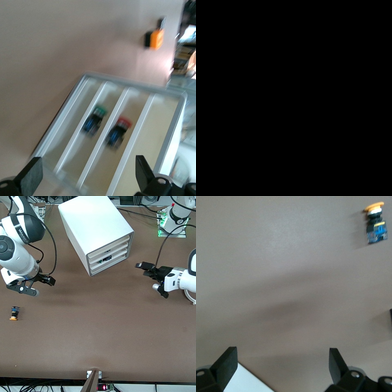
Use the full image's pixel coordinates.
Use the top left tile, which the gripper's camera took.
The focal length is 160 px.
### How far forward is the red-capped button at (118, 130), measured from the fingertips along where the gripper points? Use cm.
Roughly 22.0 centimetres ahead of the tips.

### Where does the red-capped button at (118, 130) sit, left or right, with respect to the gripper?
Going by the photo, right.

